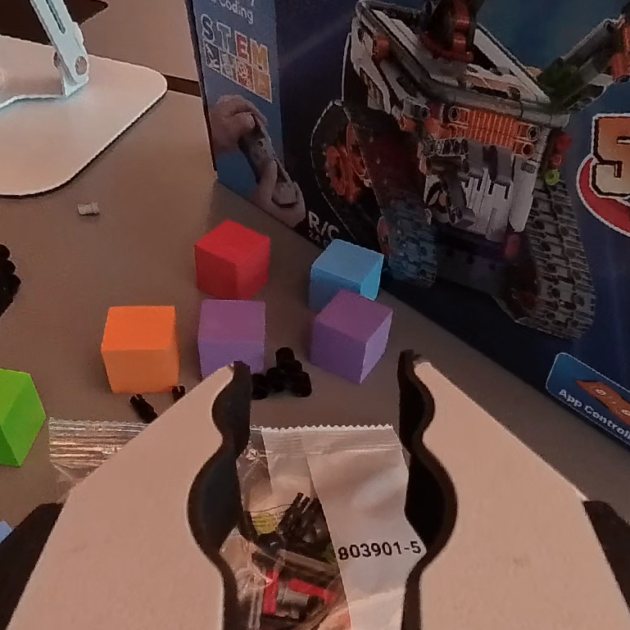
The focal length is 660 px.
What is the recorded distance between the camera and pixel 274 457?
24.1 cm

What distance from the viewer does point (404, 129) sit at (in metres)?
0.267

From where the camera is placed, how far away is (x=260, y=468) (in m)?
0.236

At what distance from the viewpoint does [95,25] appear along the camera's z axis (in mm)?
546

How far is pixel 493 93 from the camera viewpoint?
231mm

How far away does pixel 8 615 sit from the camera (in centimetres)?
7.1

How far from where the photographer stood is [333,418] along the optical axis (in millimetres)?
265
